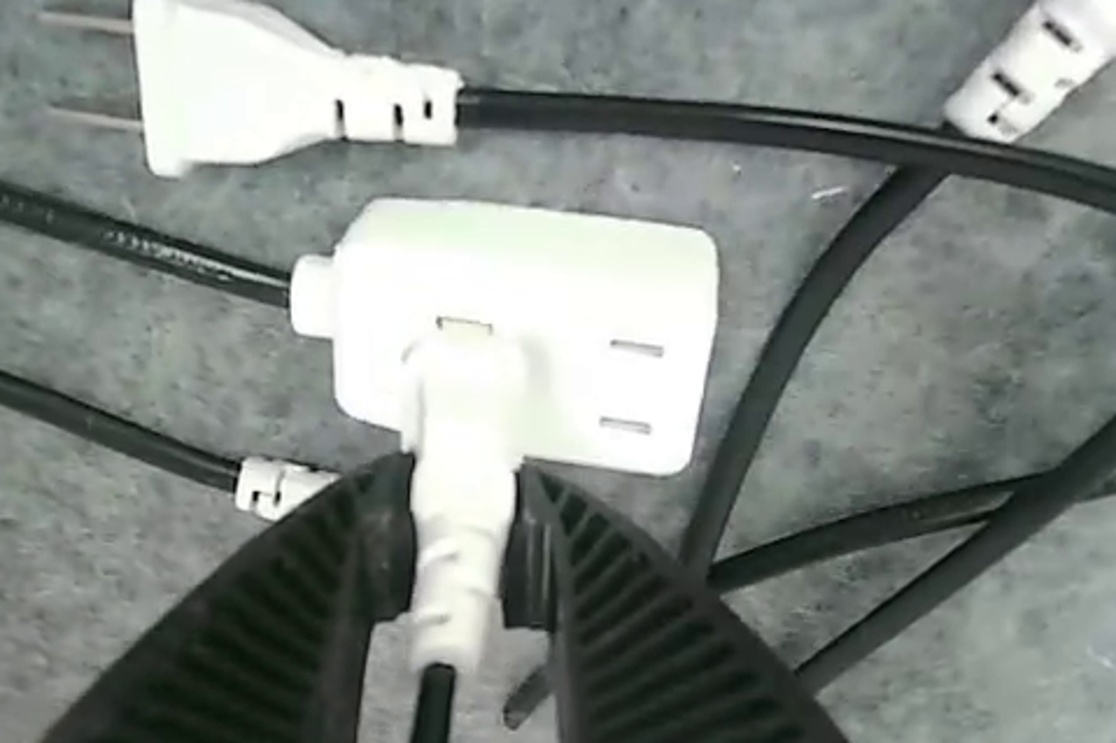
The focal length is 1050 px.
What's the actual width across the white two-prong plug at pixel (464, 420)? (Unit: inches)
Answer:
0.5
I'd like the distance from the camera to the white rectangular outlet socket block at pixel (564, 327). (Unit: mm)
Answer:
140
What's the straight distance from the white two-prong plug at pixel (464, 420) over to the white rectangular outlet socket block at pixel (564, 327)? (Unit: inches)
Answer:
0.8
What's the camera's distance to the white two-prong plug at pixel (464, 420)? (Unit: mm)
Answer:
129
